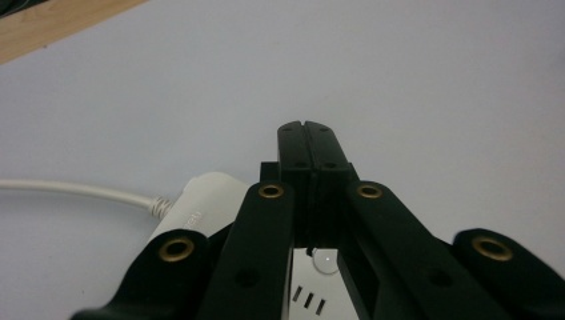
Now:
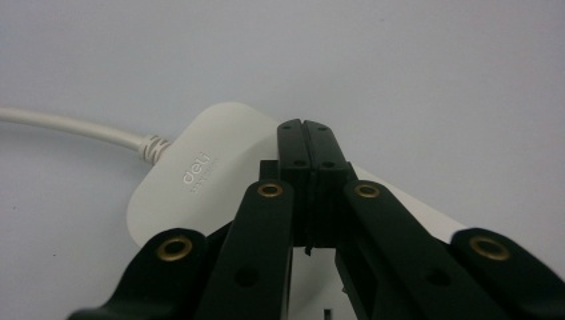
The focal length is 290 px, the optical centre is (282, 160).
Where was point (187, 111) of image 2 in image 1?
[181, 174]
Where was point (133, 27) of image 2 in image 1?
[138, 109]
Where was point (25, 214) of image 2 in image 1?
[59, 261]
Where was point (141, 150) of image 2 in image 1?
[150, 208]
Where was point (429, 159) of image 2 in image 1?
hidden
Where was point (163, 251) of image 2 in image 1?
on the gripper
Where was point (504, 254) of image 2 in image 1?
on the gripper
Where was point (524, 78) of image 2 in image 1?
[431, 137]
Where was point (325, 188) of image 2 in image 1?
on the gripper
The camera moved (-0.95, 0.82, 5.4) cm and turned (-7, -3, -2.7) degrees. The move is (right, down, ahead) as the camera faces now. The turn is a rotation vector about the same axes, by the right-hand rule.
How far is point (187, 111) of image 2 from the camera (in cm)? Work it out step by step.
In image 1: (181, 174)
Lens distortion: small
Corrected for the turn = (181, 174) rotated by (7, 3, 2.7) degrees = (198, 134)
Shift in y = 134 − 111 = 23 px
Pixels from centre = 134 − 160 = -26 px
Depth = (focal length × move down − pixels from centre × move ahead) / shift = (290 × 0.82 − (-26) × 5.4) / 23 = (237.8 − (-140.4)) / 23 = 378.2 / 23 = 16.4 cm
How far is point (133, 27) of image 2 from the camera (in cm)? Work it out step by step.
In image 1: (138, 109)
Lens distortion: small
Corrected for the turn = (138, 109) rotated by (7, 3, 2.7) degrees = (156, 67)
Shift in y = 67 − 27 = 40 px
Pixels from centre = 67 − 160 = -93 px
Depth = (focal length × move down − pixels from centre × move ahead) / shift = (290 × 0.82 − (-93) × 5.4) / 40 = (237.8 − (-502.2)) / 40 = 740 / 40 = 18.5 cm
